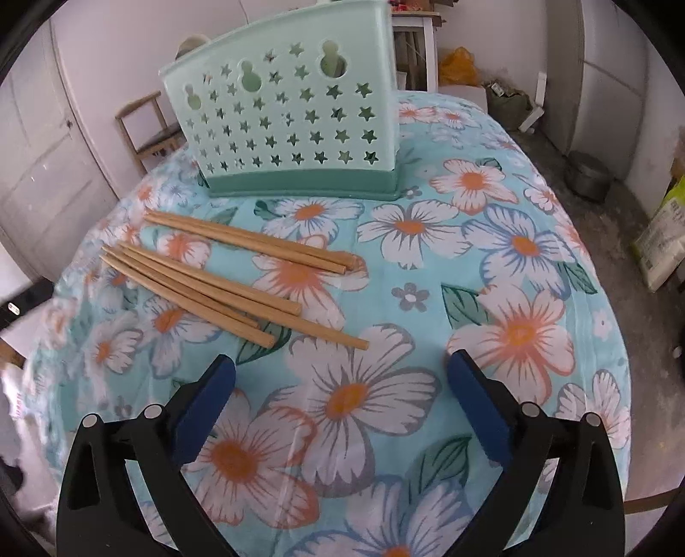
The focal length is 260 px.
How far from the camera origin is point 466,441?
0.081 metres

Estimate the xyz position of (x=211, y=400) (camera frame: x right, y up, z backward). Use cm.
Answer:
(-4.7, -4.3, -8.2)

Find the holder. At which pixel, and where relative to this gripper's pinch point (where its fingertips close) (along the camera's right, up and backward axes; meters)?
(287,116), offset (-0.036, 0.150, -0.021)

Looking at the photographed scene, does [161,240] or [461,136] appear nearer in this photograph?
[161,240]

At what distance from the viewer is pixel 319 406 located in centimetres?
9.9

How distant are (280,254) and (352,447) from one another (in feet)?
0.363

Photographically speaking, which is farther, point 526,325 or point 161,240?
point 161,240

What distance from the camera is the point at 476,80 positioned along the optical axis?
119.6 cm

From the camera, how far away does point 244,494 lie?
0.077m

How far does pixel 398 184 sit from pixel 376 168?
0.081ft

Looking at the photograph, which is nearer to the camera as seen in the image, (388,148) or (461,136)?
(388,148)

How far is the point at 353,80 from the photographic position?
0.119 m

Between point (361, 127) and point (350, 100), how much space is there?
0.067ft

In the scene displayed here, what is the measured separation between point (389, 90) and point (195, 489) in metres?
0.231

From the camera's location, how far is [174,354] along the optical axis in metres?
0.120

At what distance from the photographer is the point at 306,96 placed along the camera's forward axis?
5.32 inches

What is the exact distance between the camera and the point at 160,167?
297 mm

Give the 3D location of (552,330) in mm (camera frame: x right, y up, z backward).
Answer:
(106, -23, -98)
